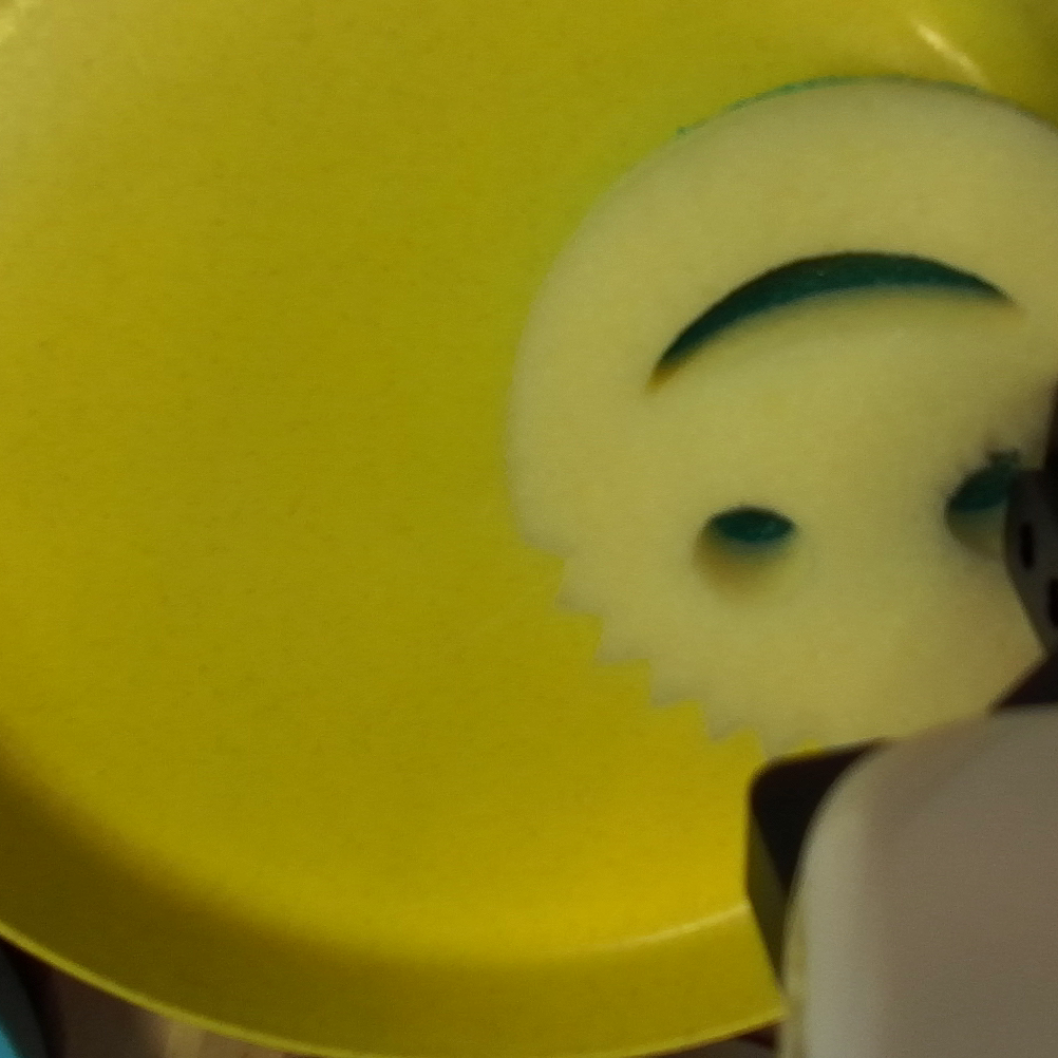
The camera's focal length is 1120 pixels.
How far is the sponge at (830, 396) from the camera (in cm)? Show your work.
True size ≈ 9.8 cm
Endpoints: (658, 700), (999, 100)
Size in the image = √((999 - 658)² + (700 - 100)²) = 690 px
Distance from the camera = focal length × true size / size in the image = 1120 × 9.8 / 690 = 15.9 cm
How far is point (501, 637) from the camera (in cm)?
21.4
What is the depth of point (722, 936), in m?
0.245
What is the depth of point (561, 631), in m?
0.215
